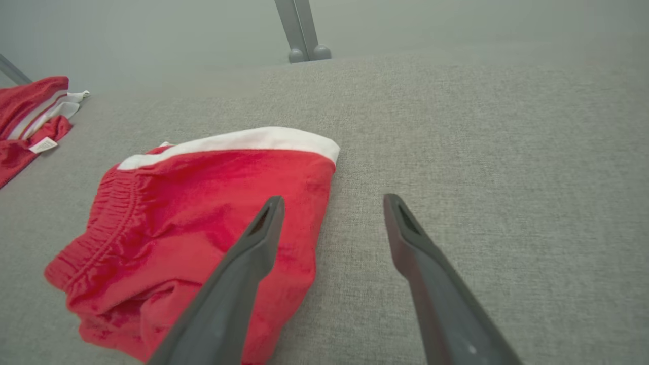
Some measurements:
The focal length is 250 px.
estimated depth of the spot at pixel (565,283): 0.129 m
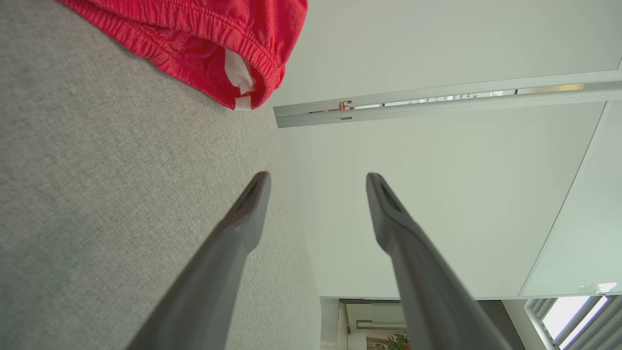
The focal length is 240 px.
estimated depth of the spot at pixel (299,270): 0.482 m
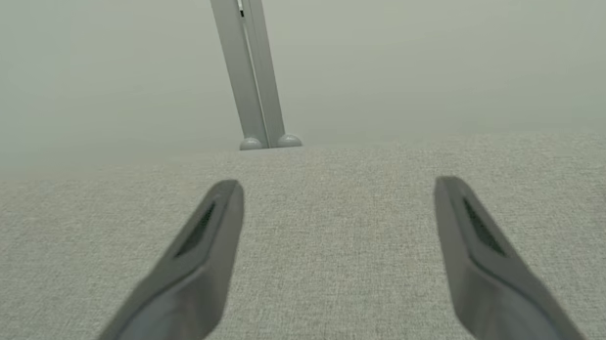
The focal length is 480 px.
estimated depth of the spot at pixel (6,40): 0.791 m
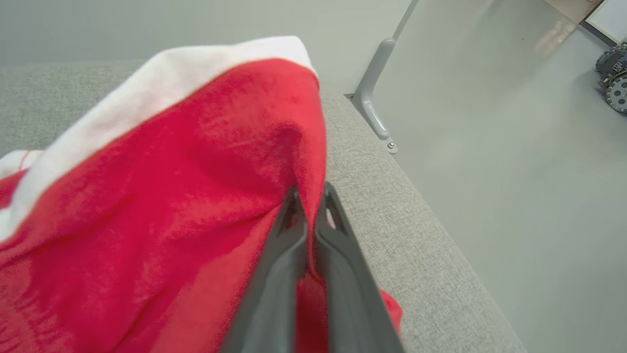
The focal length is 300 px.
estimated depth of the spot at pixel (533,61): 1.699 m
